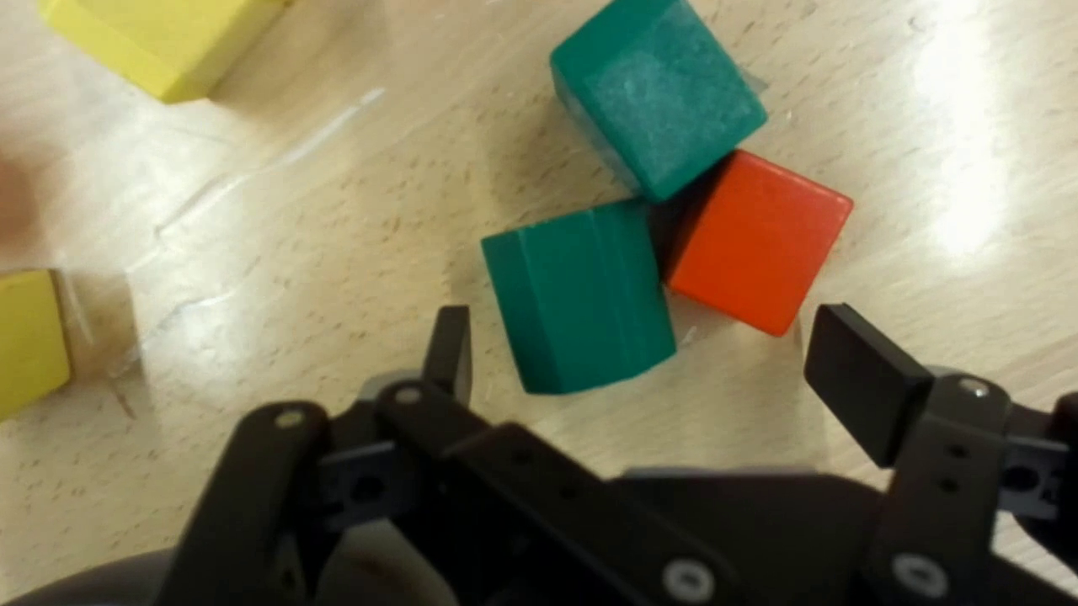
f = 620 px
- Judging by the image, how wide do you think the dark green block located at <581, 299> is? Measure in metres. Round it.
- Somewhere near 0.04m.
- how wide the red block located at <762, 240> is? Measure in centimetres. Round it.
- Roughly 3cm.
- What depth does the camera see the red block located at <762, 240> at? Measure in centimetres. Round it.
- Around 15cm.
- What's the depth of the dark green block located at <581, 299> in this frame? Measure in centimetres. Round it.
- I'd estimate 15cm.
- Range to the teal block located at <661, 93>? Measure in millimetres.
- It's about 133mm away.
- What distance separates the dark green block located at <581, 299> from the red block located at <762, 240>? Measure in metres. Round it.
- That's roughly 0.05m.
